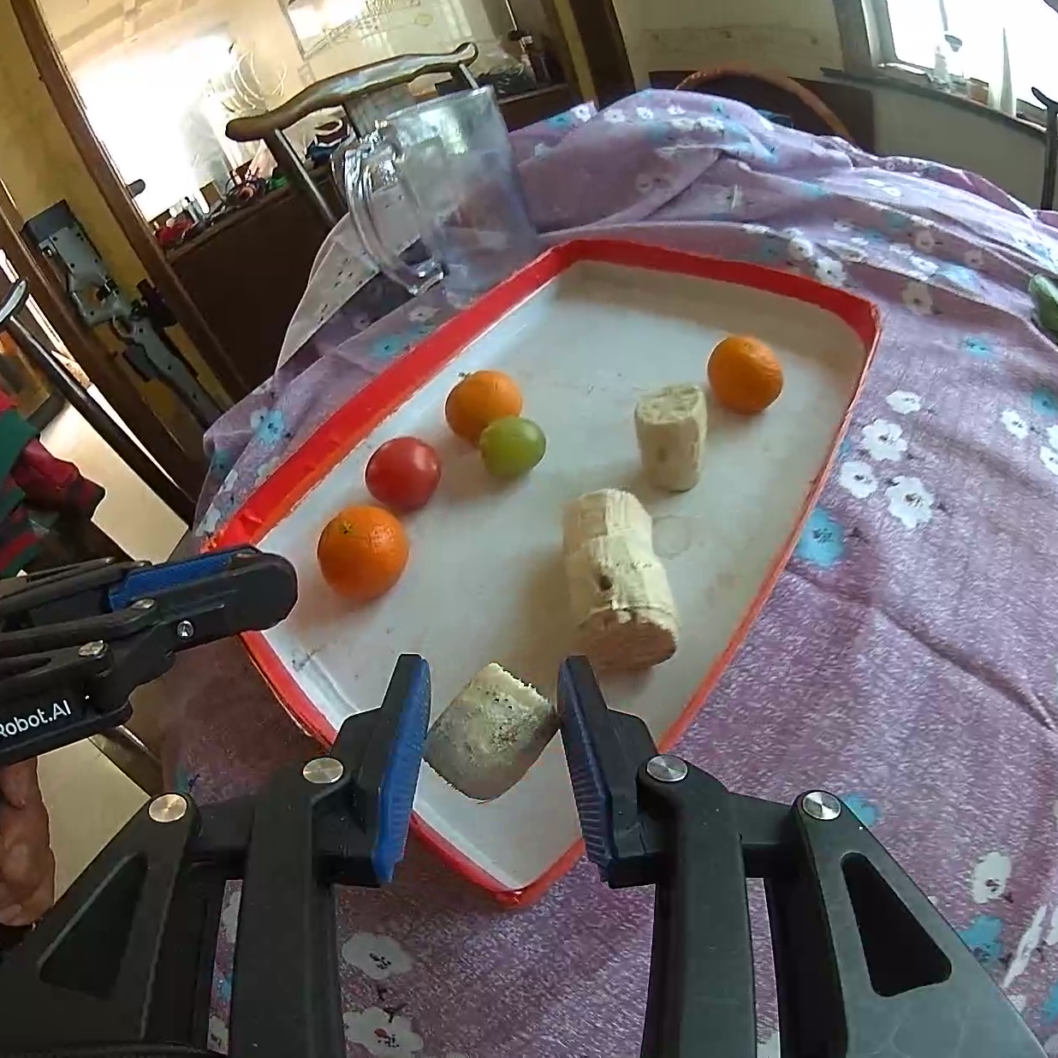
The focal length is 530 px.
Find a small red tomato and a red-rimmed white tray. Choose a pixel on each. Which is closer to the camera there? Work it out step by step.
Small red tomato: at (401, 468), depth: about 22.1 cm
Red-rimmed white tray: at (606, 322), depth: about 28.4 cm
Depths: 22.1 < 28.4
Answer: small red tomato
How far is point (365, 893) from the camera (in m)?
0.140
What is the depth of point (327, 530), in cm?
19.9
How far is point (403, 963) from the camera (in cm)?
12.2
